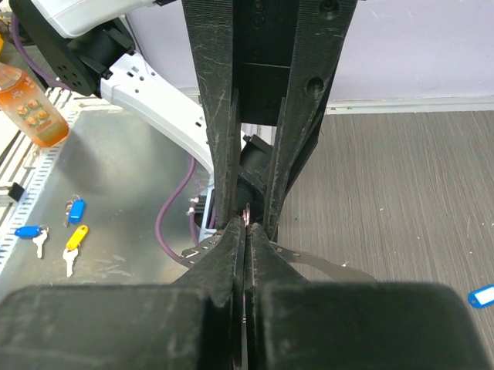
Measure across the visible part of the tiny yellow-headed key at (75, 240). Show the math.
Real size ≈ 4.6 cm
Edge pixels: (69, 249), (85, 226)
Size in pixels = √((85 - 69)² + (249 - 226)²) = 28 px
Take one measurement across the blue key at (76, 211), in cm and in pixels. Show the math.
Real size ≈ 4.6 cm
Edge pixels: (73, 222), (80, 199)
Size in pixels = √((80 - 73)² + (222 - 199)²) = 24 px
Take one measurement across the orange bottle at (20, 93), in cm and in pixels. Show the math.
Real size ≈ 7.6 cm
Edge pixels: (3, 111), (33, 81)
Size in pixels = √((33 - 3)² + (111 - 81)²) = 42 px
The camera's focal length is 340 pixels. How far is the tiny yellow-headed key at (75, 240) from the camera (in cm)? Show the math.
Distance from the camera = focal length · real size / size in pixels = 340 · 4.6 / 28 = 55.9 cm
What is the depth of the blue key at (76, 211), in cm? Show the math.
Distance from the camera = focal length · real size / size in pixels = 340 · 4.6 / 24 = 65.2 cm
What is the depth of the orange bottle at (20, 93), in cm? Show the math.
Distance from the camera = focal length · real size / size in pixels = 340 · 7.6 / 42 = 61.5 cm
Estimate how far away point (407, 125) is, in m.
0.632
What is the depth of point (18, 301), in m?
0.033
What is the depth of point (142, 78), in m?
0.420
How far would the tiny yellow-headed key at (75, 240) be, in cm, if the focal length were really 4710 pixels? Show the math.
Distance from the camera = focal length · real size / size in pixels = 4710 · 4.6 / 28 = 773.8 cm
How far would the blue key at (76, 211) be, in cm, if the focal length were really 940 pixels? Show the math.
Distance from the camera = focal length · real size / size in pixels = 940 · 4.6 / 24 = 180.2 cm
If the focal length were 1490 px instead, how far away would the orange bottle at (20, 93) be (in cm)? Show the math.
Distance from the camera = focal length · real size / size in pixels = 1490 · 7.6 / 42 = 269.6 cm
